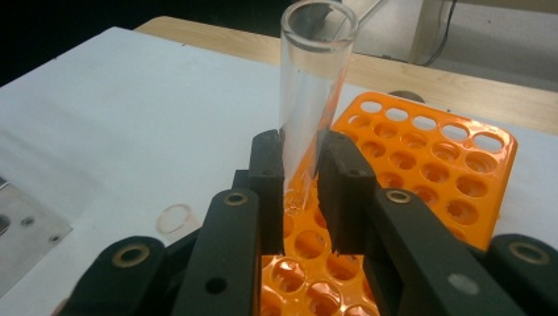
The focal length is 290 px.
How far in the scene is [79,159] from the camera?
318 mm

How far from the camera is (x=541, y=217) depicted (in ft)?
0.709

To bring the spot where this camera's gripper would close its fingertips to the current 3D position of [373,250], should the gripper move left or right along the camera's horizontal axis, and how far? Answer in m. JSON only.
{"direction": "right", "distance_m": 0.017}

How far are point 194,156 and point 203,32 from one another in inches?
13.14

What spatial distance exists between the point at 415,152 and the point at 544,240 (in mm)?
112

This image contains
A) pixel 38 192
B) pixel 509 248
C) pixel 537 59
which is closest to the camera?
pixel 509 248

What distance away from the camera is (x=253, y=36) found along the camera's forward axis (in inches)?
19.84

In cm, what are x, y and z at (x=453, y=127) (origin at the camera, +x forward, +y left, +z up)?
(22.5, -13.8, 2.4)

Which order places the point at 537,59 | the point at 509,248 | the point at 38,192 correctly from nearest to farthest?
1. the point at 509,248
2. the point at 38,192
3. the point at 537,59

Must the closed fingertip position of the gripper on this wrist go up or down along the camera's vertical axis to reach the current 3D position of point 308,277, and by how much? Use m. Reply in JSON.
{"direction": "down", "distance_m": 0.061}

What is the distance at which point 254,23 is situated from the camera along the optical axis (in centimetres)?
139.5

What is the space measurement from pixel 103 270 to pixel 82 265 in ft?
0.763

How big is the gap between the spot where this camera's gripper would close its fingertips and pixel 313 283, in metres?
0.079

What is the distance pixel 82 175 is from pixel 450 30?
1.981 metres

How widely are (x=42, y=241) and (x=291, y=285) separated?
220mm

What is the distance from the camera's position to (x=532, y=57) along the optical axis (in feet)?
4.676

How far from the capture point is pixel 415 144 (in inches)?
8.59

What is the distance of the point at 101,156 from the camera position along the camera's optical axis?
1.045 ft

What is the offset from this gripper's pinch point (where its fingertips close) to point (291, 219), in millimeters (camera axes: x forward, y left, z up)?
(74, 1, -33)

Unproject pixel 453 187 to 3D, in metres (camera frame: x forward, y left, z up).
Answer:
(0.186, -0.114, -0.019)

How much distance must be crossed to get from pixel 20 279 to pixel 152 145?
0.159 metres

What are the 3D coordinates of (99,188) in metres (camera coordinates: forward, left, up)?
(0.287, 0.181, -0.031)

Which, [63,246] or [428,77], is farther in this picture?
[428,77]

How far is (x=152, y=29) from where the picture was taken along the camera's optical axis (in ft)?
1.858

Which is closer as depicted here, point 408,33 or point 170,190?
point 170,190

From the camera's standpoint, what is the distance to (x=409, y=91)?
35.7cm

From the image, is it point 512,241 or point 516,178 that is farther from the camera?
point 516,178
